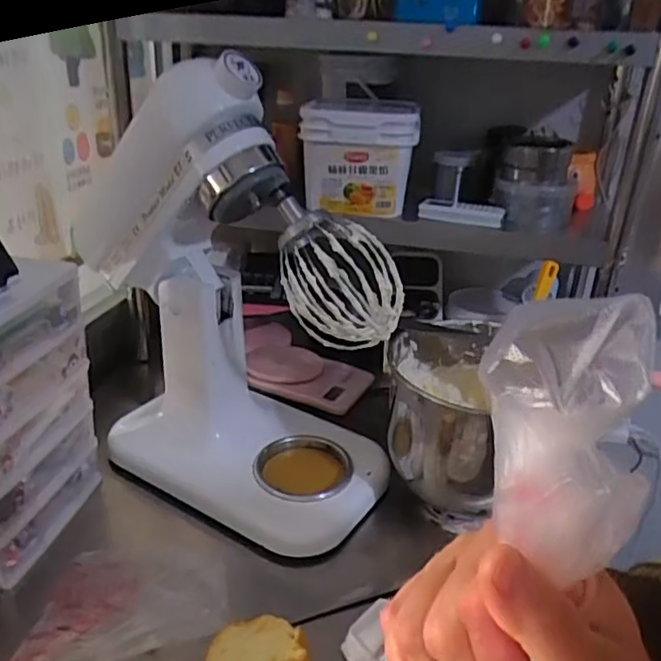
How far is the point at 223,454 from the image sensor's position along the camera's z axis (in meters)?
0.804

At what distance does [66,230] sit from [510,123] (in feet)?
2.457

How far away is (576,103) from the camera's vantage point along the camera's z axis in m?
1.002

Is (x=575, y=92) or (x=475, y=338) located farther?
(x=575, y=92)

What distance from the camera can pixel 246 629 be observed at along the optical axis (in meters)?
0.604

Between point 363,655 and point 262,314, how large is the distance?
1.863 ft

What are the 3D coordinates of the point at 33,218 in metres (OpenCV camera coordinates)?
(-0.430, -0.162, 0.901)

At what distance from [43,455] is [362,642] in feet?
1.327

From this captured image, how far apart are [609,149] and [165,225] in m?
0.685

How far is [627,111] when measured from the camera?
941 mm

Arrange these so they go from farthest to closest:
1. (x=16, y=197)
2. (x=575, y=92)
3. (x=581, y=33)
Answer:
(x=575, y=92), (x=16, y=197), (x=581, y=33)

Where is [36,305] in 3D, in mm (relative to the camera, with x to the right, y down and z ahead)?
(-310, -26, 657)

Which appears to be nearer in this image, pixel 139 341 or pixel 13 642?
pixel 13 642

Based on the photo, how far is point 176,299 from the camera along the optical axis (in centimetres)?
76.3

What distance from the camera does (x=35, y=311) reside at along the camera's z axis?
0.657 metres

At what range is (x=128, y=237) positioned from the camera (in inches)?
29.68

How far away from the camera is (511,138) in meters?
0.985

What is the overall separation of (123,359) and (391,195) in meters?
0.543

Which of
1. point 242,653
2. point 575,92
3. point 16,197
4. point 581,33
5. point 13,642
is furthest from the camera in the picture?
point 575,92

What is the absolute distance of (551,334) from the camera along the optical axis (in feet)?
0.678

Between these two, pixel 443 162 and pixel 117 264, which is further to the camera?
pixel 443 162

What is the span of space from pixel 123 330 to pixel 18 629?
50.3 cm

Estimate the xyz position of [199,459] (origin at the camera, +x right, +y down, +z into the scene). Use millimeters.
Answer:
(-168, 165, 799)
